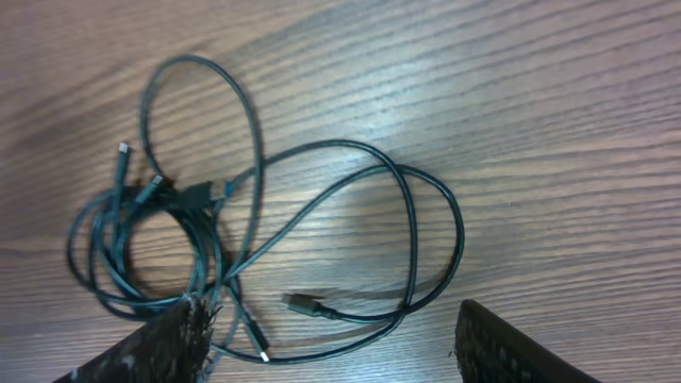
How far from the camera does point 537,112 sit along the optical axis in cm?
22.0

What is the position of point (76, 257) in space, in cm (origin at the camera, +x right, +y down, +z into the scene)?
(-21.3, 5.6, 27.9)

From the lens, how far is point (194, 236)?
0.25 metres

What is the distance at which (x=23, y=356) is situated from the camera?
0.968 ft

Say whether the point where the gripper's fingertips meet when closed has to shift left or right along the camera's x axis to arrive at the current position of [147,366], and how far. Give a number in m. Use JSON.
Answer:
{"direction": "left", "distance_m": 0.035}

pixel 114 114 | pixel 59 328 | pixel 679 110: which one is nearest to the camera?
pixel 679 110

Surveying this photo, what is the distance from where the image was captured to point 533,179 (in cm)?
22.4

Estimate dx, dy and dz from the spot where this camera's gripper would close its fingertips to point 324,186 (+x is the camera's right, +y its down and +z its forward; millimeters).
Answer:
(-9, -37, 149)

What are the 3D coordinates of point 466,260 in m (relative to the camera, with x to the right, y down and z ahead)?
(0.088, 0.048, 0.235)

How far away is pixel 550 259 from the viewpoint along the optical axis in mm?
227

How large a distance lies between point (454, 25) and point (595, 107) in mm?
102

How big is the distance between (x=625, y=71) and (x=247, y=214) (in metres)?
0.26

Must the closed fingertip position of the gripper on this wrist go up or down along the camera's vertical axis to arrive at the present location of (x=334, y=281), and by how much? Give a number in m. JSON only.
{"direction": "down", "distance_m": 0.031}

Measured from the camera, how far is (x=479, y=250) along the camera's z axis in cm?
23.3

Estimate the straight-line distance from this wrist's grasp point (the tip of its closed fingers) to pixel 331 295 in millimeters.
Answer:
162

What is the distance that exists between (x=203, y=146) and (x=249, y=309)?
0.13 m

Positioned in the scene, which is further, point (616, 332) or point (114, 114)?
point (114, 114)

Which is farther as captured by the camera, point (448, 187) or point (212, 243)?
point (212, 243)

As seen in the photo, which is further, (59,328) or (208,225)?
(59,328)

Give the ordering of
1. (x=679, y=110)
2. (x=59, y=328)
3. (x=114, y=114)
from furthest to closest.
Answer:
(x=59, y=328), (x=114, y=114), (x=679, y=110)

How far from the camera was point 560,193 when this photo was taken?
0.22 m

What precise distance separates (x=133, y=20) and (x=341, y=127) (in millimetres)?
174

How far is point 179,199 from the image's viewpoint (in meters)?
0.26

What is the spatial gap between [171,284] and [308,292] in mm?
109

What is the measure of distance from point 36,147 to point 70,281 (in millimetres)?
112

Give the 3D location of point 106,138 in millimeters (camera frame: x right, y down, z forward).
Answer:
(-178, -40, 265)

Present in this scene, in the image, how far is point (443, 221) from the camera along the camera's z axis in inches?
9.24
